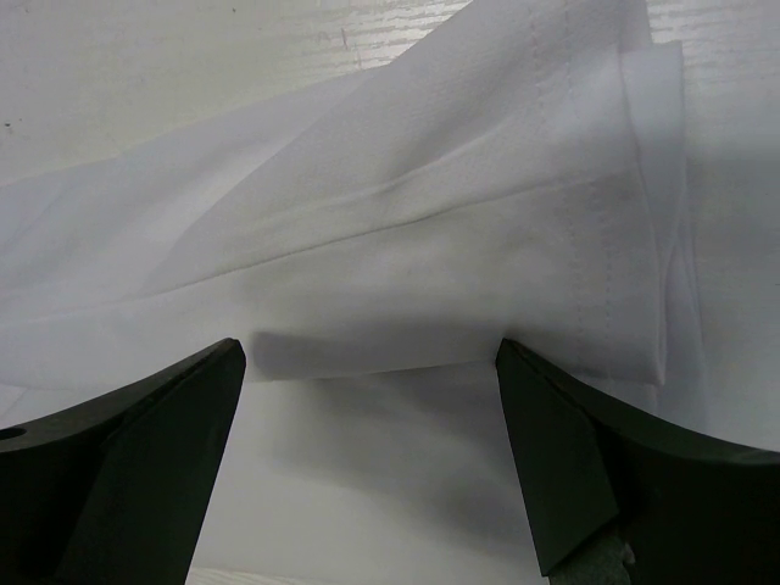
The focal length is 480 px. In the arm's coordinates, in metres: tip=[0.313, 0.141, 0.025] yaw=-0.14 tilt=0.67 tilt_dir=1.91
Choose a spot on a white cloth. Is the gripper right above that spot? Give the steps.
White cloth: pixel (443, 201)
Going straight down, the gripper lands at: (383, 339)
Gap right in the image: about 0.018 m
Gap up in the image: about 0.046 m
Image right, in the arm's axes = (cos(yaw), sin(yaw)) = (cos(-0.14), sin(-0.14)) = (0.990, -0.140)
Image up, in the arm's axes = (-sin(yaw), cos(yaw)) = (0.140, 0.990)
Move = gap right * image right + gap up * image up = 0.018 * (0.990, -0.140) + 0.046 * (0.140, 0.990) = (0.024, 0.043) m
Goal = tip + move = (0.313, 0.141) + (0.024, 0.043) = (0.337, 0.184) m
Distance to move = sqrt(0.024^2 + 0.043^2) = 0.049 m
Lined up (within 0.02 m)? 0.049 >= 0.02, so no
